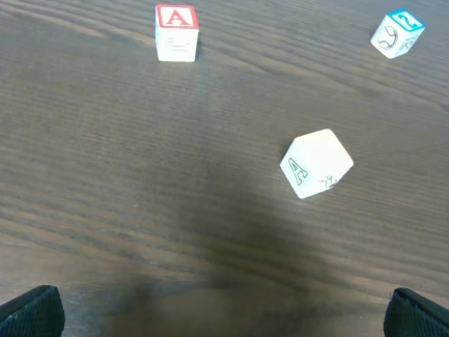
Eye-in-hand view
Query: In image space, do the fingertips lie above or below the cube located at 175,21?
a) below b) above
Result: a) below
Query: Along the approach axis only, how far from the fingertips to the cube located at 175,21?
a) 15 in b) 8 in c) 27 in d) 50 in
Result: b) 8 in
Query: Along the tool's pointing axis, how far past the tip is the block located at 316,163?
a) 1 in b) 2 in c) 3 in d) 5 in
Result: d) 5 in
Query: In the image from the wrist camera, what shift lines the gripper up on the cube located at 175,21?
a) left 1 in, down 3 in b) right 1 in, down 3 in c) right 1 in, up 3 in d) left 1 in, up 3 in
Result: d) left 1 in, up 3 in
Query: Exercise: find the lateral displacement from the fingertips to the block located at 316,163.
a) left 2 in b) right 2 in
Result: b) right 2 in
